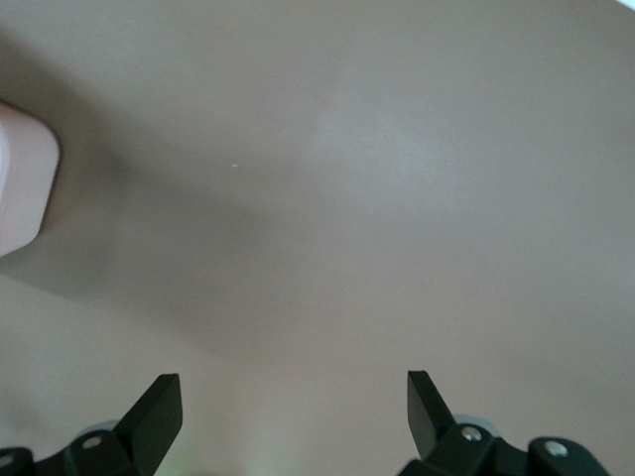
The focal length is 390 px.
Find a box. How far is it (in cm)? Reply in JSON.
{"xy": [20, 188], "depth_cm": 47.0}
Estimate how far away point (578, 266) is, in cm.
58.2
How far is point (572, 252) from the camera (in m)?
0.577
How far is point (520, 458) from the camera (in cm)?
10.0
